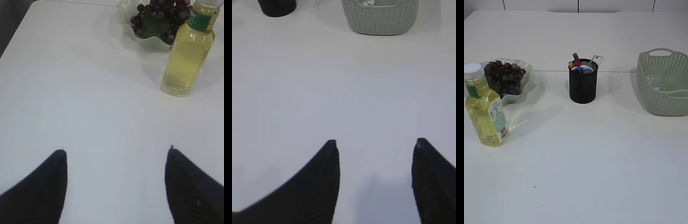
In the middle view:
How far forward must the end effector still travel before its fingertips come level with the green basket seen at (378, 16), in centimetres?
It's 38.1cm.

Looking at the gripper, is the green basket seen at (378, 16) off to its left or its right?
Right, that's it.

